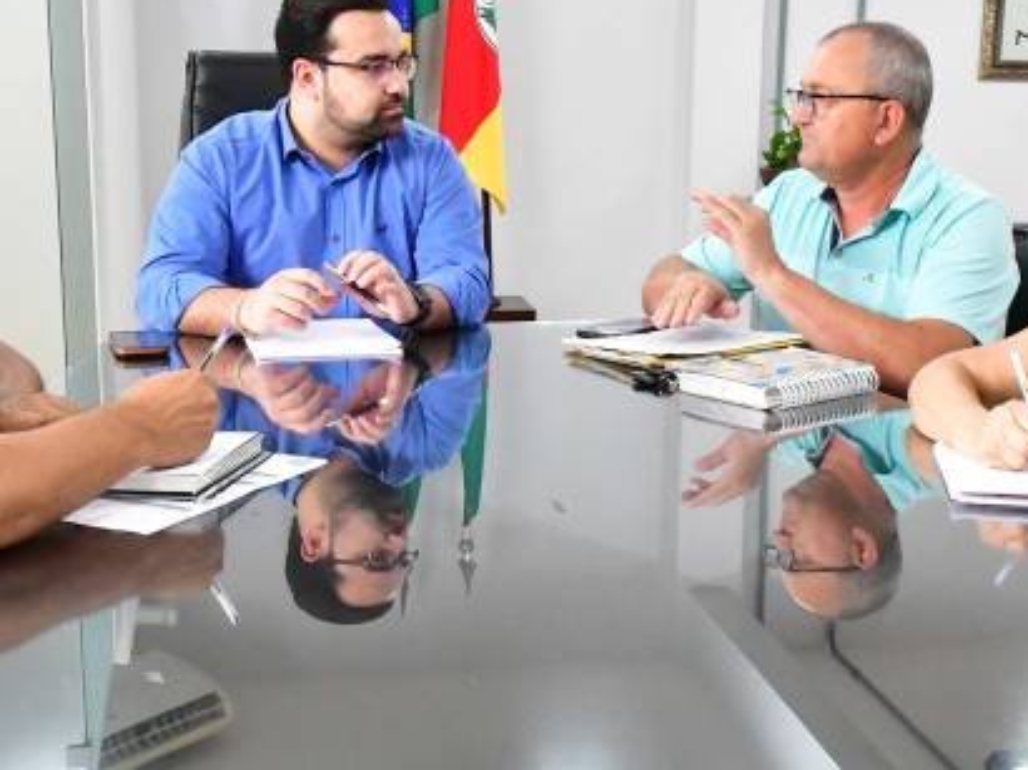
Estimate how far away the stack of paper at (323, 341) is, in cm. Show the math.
Edges: (245, 343), (398, 338)
Actual size ≈ 23.1 cm
Size in the image = √((398 − 245)² + (343 − 338)²) = 153 px
Focal length ≈ 1370 px
Depth = focal length × actual size ÷ size in the image = 1370 × 23.1 ÷ 153 = 206.8 cm
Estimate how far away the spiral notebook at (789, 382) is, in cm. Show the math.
Edges: (678, 392), (873, 368)
Actual size ≈ 26.0 cm
Size in the image = √((873 − 678)² + (392 − 368)²) = 196 px
Depth = focal length × actual size ÷ size in the image = 1370 × 26.0 ÷ 196 = 181.7 cm
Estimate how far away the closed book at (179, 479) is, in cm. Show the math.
Edges: (126, 496), (257, 432)
Actual size ≈ 14.0 cm
Size in the image = √((257 − 126)² + (496 − 432)²) = 146 px
Depth = focal length × actual size ÷ size in the image = 1370 × 14.0 ÷ 146 = 131.4 cm
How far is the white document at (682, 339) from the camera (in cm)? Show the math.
Edges: (566, 349), (794, 333)
Actual size ≈ 34.4 cm
Size in the image = √((794 − 566)² + (349 − 333)²) = 229 px
Depth = focal length × actual size ÷ size in the image = 1370 × 34.4 ÷ 229 = 205.8 cm
